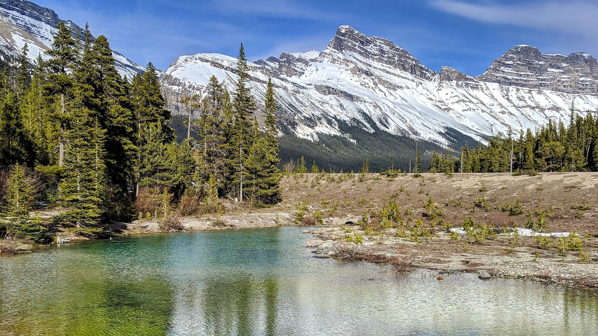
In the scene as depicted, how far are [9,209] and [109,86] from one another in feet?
81.8

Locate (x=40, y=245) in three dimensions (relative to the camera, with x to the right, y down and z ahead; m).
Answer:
(-24.23, 7.49, 47.03)

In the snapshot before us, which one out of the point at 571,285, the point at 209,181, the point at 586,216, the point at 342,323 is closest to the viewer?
the point at 342,323

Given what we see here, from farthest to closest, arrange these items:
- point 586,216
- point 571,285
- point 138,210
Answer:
point 138,210 → point 586,216 → point 571,285

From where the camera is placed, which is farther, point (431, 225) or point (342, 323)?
point (431, 225)

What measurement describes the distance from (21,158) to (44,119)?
17.6 metres

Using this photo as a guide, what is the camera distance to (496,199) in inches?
2693

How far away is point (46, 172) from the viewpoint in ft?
194

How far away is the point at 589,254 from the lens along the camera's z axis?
36.1 metres

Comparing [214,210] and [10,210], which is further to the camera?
[214,210]

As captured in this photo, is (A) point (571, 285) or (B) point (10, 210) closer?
(A) point (571, 285)

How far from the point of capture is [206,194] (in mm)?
79022

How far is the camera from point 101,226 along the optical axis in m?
55.7

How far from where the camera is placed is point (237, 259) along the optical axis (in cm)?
4078

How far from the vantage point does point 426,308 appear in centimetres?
2341

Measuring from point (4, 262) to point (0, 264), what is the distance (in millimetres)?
1015

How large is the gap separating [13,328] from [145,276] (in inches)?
479

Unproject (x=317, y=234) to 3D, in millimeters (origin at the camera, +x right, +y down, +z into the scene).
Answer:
(2472, 8403, 58178)

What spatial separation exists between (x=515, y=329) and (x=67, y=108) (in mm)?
59157

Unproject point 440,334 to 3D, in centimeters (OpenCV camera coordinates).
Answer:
(627, 736, 1939)

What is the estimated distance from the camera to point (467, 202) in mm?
70117

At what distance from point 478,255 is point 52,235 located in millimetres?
41721

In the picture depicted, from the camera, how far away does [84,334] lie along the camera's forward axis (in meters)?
21.0
